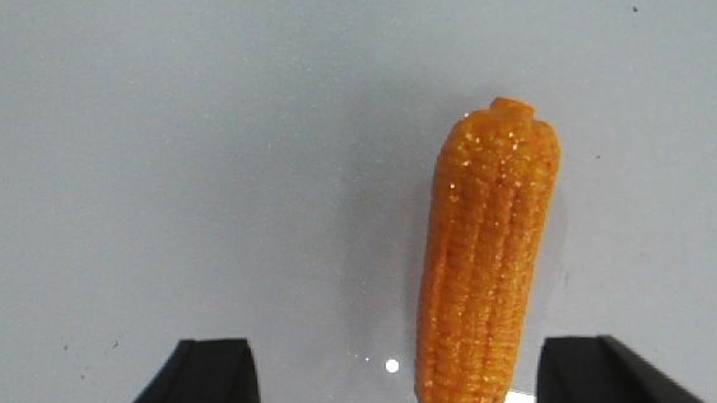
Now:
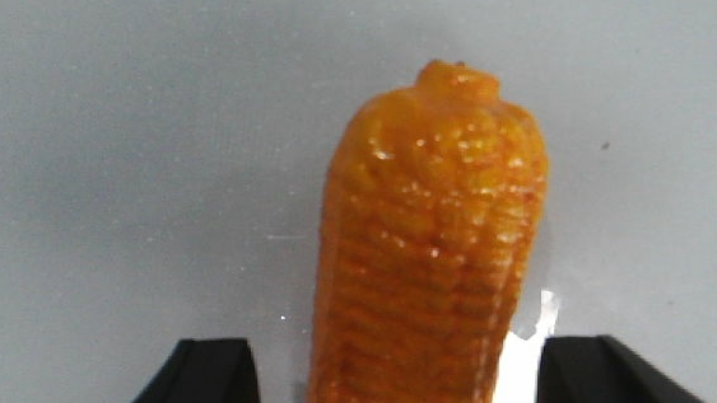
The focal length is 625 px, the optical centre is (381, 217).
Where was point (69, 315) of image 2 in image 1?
[276, 248]
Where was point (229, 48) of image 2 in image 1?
[381, 98]
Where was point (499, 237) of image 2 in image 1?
[533, 181]
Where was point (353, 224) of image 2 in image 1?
[456, 174]
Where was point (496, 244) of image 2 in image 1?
[531, 185]
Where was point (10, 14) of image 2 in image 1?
[264, 78]
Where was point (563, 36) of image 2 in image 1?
[571, 95]
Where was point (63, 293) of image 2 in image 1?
[274, 234]
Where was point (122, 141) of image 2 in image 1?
[317, 147]
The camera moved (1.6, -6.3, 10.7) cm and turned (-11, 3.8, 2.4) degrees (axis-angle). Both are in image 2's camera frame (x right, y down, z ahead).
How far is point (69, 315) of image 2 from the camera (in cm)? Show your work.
Same point in image 1: (276, 248)
Lens distortion: small
With the camera's turn undone = (276, 248) rotated by (11, -3.8, -2.4) degrees = (231, 132)
Parallax in y = 132 − 315 = -183 px
Pixels from centre = 132 − 217 = -85 px
Depth = (focal length × move down − pixels from centre × move ahead) ÷ parallax = (625 × (-6.3) − (-85) × 10.7) ÷ (-183) = (-3937.5 − (-909.5)) ÷ (-183) = -3028 ÷ (-183) = 16.5 cm
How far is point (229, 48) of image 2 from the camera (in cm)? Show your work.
Same point in image 1: (381, 98)
Lens distortion: small
With the camera's turn undone = (381, 98) rotated by (11, -3.8, -2.4) degrees = (330, -32)
Parallax in x = 330 − 229 = 101 px
Pixels from centre = 330 − 381 = -51 px
Depth = (focal length × move right − pixels from centre × move ahead) ÷ parallax = (625 × 1.6 − (-51) × 10.7) ÷ 101 = (1000 − (-545.7)) ÷ 101 = 1545.7 ÷ 101 = 15.3 cm
